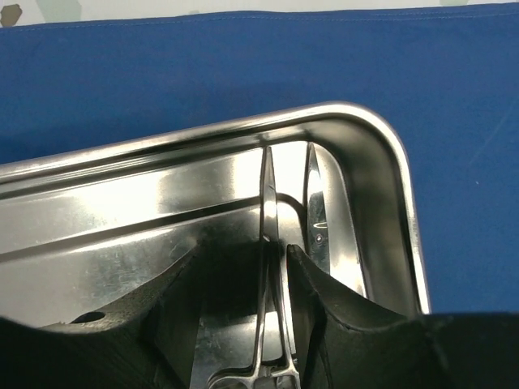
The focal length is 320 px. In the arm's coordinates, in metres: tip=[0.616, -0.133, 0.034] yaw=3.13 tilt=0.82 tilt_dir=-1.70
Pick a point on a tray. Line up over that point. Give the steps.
Tray: at (96, 220)
Spot straight below the gripper: (245, 245)
Error right in the image ≈ -0.070 m
Error up in the image ≈ 0.013 m
Image right, in the arm's axes = (cos(yaw), sin(yaw)) = (cos(3.13), sin(3.13)) = (-1.000, 0.012)
Image up, in the arm's axes = (-sin(yaw), cos(yaw)) = (-0.012, -1.000)
Move = error right × image right + error up × image up = -0.070 × (-1.000, 0.012) + 0.013 × (-0.012, -1.000) = (0.070, -0.014) m
New position = tip + move = (0.616, -0.133) + (0.070, -0.014) = (0.686, -0.147) m
Length of the move = √(0.070² + (-0.014)²) = 0.071 m
Lined up before the move (within 0.02 m)? 0.071 ≥ 0.02, so no
